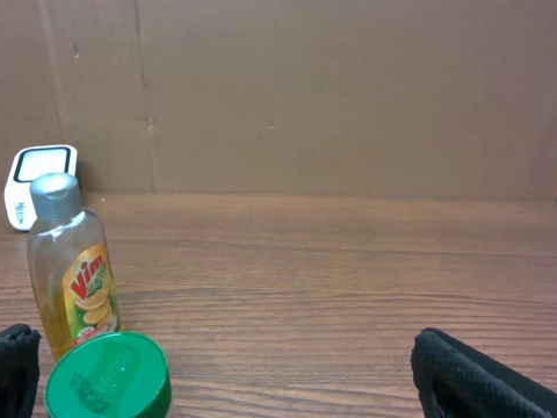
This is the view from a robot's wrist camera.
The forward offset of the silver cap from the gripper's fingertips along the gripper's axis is 16 cm.
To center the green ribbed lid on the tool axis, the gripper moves 7 cm left and 10 cm down.
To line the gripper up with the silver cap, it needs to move 12 cm left.
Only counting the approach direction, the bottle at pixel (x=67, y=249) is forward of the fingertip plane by 15 cm.
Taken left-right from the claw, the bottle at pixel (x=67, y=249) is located 12 cm left.
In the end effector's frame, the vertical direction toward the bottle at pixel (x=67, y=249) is down.
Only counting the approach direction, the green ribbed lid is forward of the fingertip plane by 8 cm.
